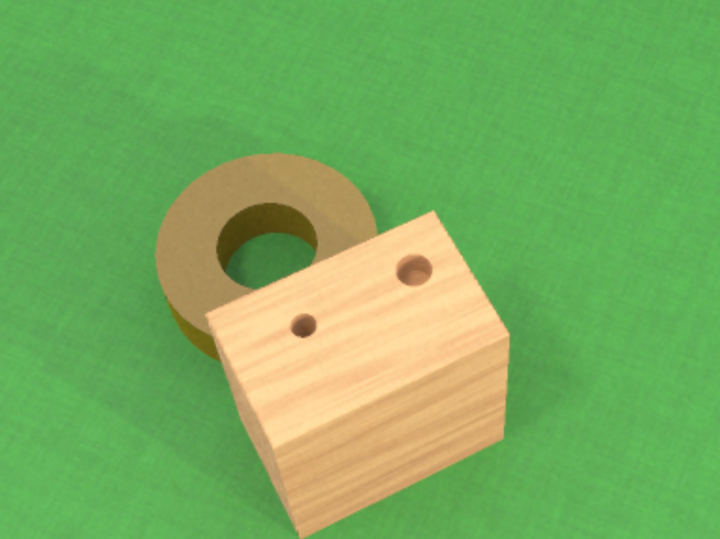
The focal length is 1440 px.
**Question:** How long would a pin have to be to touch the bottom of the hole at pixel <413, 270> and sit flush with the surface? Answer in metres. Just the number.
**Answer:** 0.009

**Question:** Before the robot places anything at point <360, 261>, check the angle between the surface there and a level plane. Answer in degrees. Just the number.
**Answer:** 0

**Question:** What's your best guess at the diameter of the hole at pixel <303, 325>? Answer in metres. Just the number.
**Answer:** 0.007

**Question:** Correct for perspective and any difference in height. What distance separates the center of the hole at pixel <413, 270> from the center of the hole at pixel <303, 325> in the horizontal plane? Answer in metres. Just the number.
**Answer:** 0.034

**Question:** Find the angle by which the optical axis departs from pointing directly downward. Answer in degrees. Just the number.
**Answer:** 30

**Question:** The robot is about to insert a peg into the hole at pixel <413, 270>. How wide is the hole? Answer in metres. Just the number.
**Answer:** 0.010

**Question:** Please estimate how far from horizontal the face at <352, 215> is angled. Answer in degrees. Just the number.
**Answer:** 0

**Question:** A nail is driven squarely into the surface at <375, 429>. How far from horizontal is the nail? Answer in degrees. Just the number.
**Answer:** 0

